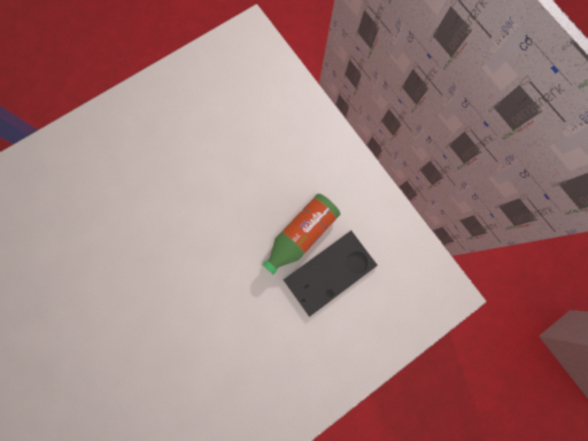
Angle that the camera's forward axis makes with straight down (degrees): 11 degrees
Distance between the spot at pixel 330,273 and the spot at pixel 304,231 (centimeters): 11.1 cm
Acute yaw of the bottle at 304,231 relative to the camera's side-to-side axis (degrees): 47 degrees
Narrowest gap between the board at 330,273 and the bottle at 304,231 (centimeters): 1.6 cm
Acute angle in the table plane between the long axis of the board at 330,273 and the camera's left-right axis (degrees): 36 degrees
